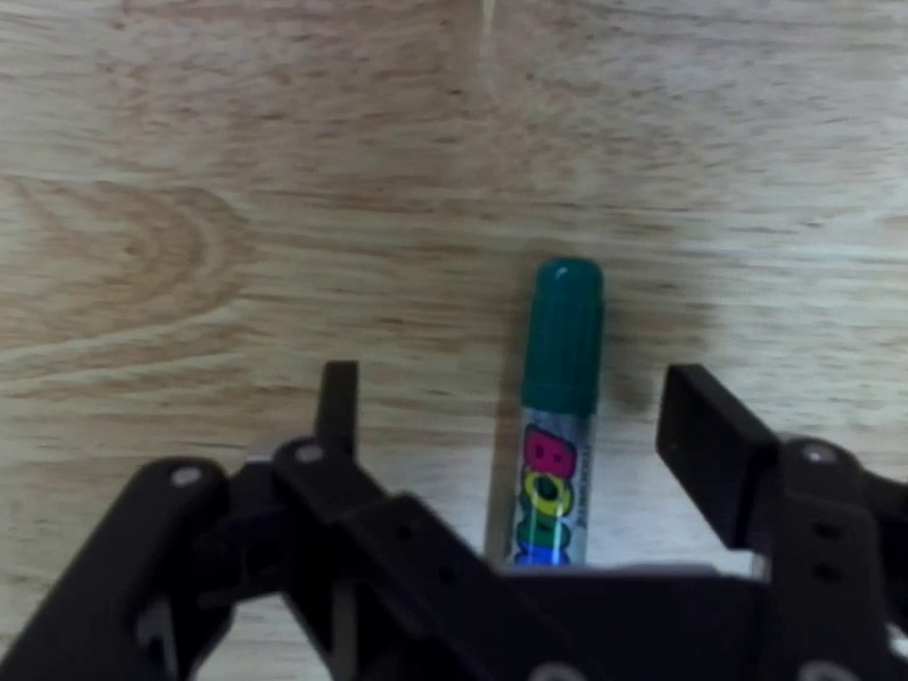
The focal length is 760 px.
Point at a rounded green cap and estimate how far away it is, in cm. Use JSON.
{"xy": [563, 357], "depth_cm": 16.1}
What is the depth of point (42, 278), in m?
0.176
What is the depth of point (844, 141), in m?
0.178
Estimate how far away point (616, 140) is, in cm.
17.6
